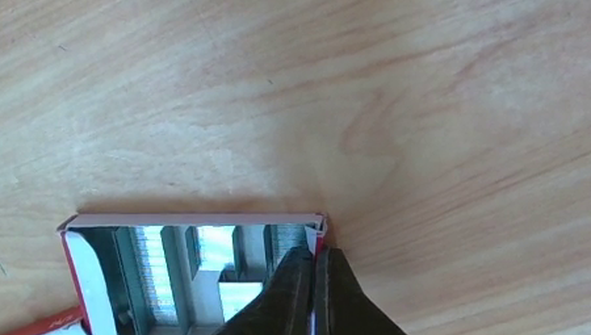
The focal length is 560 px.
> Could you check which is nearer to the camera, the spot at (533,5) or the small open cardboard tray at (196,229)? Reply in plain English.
Between the spot at (533,5) and the small open cardboard tray at (196,229), the one more in the foreground is the spot at (533,5).
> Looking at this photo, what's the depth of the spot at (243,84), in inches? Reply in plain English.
In camera coordinates, the spot at (243,84) has a depth of 5 in.
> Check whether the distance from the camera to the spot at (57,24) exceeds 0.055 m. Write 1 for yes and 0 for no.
1
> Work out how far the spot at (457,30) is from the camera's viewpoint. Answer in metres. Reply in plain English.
In this image, the depth of the spot at (457,30) is roughly 0.12 m.
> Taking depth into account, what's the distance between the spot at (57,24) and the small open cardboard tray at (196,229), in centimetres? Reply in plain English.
Going straight from the spot at (57,24) to the small open cardboard tray at (196,229) covers 6 cm.
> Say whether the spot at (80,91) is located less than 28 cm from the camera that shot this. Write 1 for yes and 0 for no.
1
